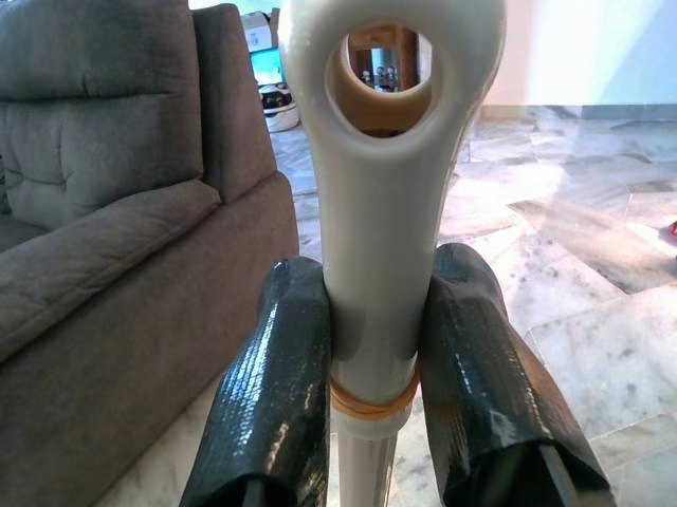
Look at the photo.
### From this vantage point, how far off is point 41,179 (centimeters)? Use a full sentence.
Looking through the camera, point 41,179 is about 101.8 centimeters away.

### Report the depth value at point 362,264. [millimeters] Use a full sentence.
Point 362,264 sits 73 millimeters from the camera.

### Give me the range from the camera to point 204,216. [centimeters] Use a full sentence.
Relative to the camera, point 204,216 sits at a depth of 88.3 centimeters.

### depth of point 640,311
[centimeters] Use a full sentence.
In this image, the depth of point 640,311 is roughly 108.6 centimeters.

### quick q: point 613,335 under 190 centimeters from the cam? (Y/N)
Y.

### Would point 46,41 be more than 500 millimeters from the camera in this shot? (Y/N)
Y.

